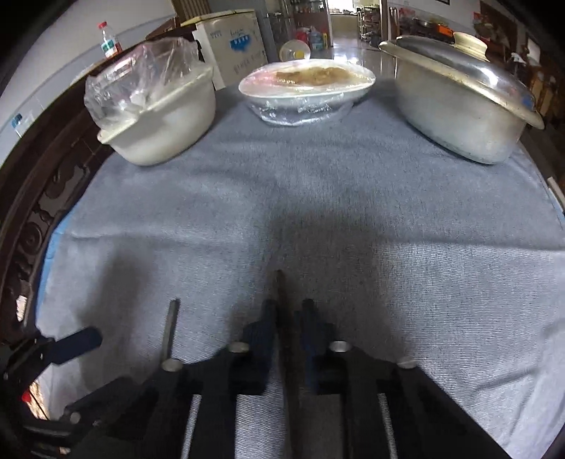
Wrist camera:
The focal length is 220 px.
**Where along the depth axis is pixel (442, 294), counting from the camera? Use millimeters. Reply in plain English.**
About 114 mm from the camera.

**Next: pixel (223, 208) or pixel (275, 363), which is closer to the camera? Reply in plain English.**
Pixel (275, 363).

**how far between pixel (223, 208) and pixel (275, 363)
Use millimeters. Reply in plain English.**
approx 125 mm

